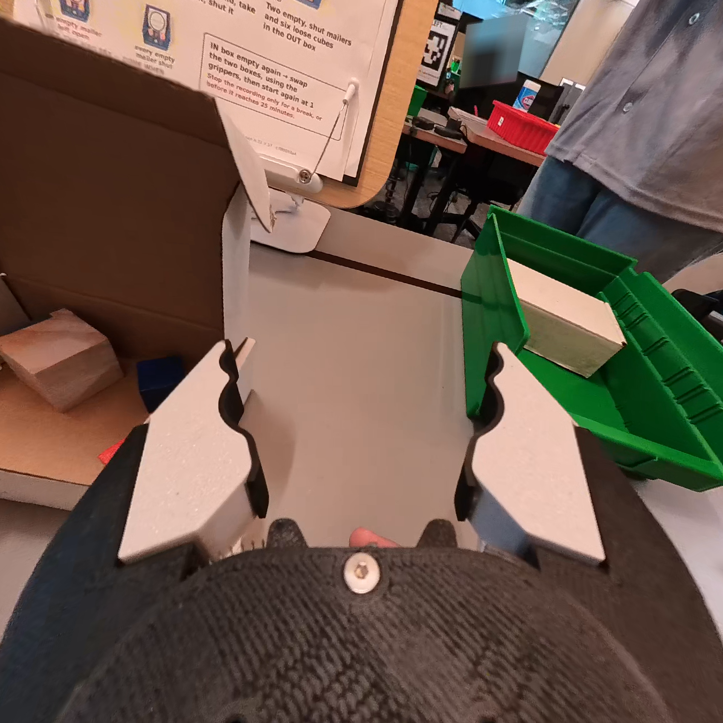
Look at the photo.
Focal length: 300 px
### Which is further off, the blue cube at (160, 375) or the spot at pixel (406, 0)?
spot at pixel (406, 0)

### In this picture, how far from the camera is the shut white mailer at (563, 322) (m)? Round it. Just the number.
0.34

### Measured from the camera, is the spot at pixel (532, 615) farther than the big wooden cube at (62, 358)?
No.

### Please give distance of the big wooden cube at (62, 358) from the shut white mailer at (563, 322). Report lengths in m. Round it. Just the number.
0.43

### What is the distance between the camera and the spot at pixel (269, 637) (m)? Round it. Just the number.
0.04

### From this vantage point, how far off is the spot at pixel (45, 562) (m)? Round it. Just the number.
0.05

